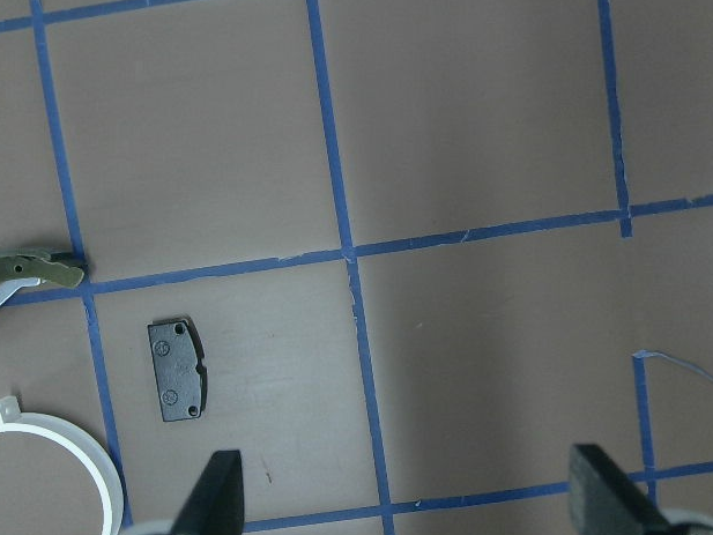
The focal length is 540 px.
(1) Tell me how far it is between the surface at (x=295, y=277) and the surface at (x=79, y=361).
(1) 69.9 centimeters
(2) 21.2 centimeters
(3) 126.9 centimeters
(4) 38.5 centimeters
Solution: 2
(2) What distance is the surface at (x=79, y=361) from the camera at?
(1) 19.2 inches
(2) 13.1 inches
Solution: 1
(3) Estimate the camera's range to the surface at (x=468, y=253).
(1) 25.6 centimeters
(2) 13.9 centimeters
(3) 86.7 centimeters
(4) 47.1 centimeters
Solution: 4
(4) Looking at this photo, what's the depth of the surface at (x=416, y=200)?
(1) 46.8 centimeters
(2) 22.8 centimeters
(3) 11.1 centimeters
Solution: 1
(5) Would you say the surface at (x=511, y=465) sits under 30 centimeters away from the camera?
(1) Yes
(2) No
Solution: 2
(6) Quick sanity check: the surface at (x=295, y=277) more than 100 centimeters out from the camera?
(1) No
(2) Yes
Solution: 1
